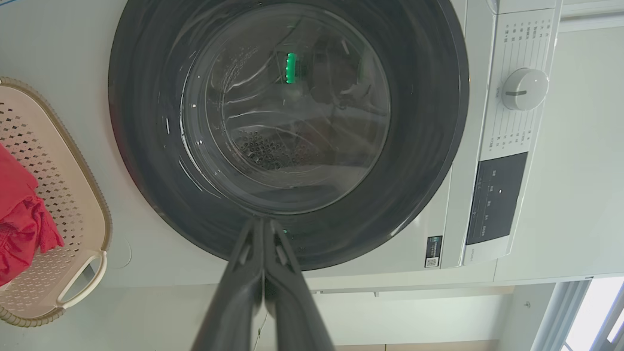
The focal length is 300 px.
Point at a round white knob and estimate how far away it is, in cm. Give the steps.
Pixel: (524, 89)
Opposite edges: (502, 85), (546, 93)
Span in pixels = √((546 − 502)² + (93 − 85)²) = 45 px
Actual span ≈ 5.2 cm
Distance from the camera = focal length × actual span / span in pixels = 300 × 5.2 / 45 = 34.7 cm
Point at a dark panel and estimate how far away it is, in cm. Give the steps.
Pixel: (496, 199)
Opposite edges: (473, 194), (516, 201)
Span in pixels = √((516 − 473)² + (201 − 194)²) = 44 px
Actual span ≈ 6.1 cm
Distance from the camera = focal length × actual span / span in pixels = 300 × 6.1 / 44 = 41.6 cm
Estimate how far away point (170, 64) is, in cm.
38.3
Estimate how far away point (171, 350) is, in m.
0.85
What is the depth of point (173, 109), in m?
0.41
